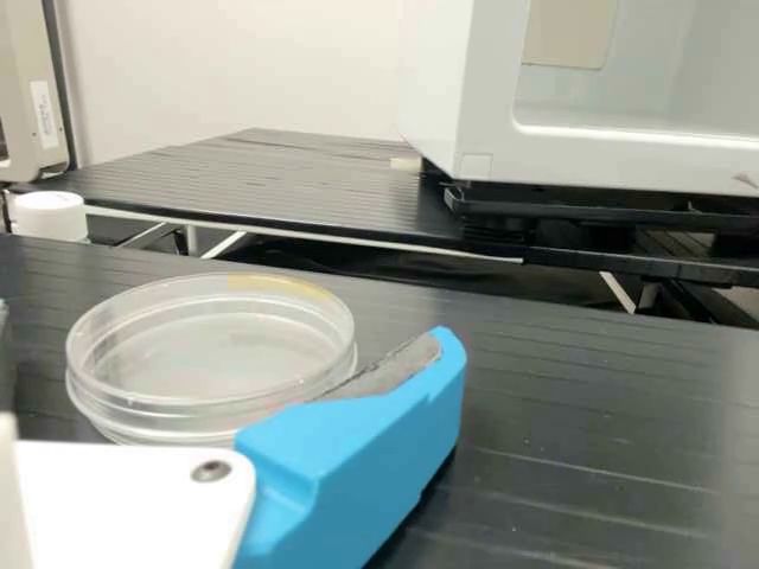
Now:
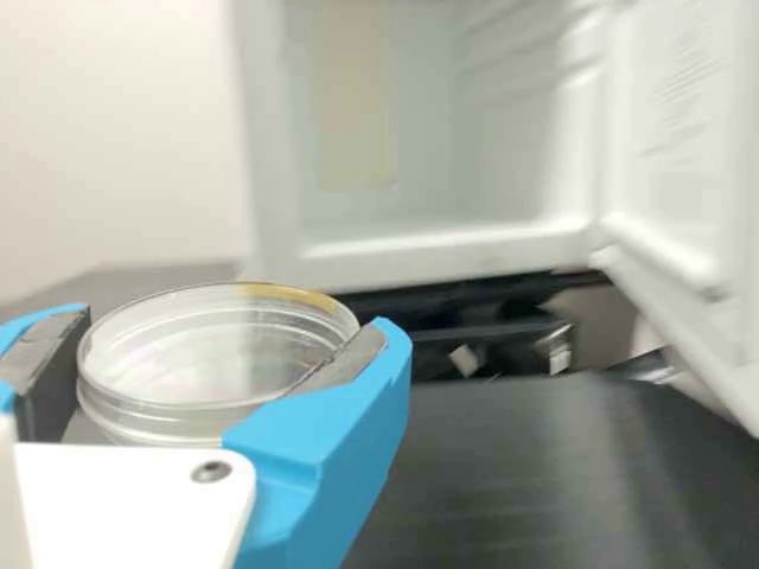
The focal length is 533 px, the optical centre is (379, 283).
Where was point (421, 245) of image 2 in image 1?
[664, 146]
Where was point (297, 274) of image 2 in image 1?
[502, 156]
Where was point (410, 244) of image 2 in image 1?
[651, 143]
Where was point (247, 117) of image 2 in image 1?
out of view
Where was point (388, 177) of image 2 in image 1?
[606, 62]
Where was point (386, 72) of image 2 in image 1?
out of view
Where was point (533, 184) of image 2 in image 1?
out of view
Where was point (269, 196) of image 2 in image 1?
[495, 52]
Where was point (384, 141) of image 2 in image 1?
[614, 15]
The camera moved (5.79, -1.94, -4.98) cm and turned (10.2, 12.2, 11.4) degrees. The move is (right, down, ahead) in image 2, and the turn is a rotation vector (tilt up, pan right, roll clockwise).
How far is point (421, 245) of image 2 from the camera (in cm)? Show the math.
Same point in image 1: (664, 146)
Lens distortion: small
With the camera's turn undone = (664, 146) rotated by (-10.2, -12.2, -11.4) degrees = (505, 213)
Disparity in x = 505 - 421 = 84 px
Pixels from centre = 505 - 379 = 126 px
Depth = (focal length * move right - pixels from centre * move ahead) / disparity = (533 * 5.79 - 126 * (-4.98)) / 84 = (3086.07 - (-627.48)) / 84 = 3713.55 / 84 = 44.2 cm
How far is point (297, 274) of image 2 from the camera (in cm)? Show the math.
Same point in image 1: (502, 156)
Lens distortion: small
With the camera's turn undone = (502, 156) rotated by (-10.2, -12.2, -11.4) degrees = (368, 245)
Disparity in x = 368 - 297 = 71 px
Pixels from centre = 368 - 379 = -11 px
Depth = (focal length * move right - pixels from centre * move ahead) / disparity = (533 * 5.79 - (-11) * (-4.98)) / 71 = (3086.07 - 54.78) / 71 = 3031.29 / 71 = 42.7 cm
